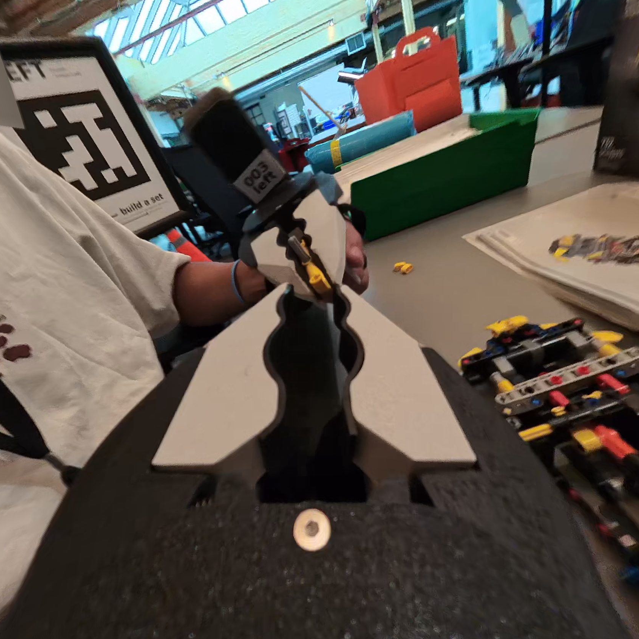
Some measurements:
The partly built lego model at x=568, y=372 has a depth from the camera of 0.182 meters.
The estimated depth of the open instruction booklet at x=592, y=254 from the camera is 0.292 meters.
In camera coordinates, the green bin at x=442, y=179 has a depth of 0.466 meters.
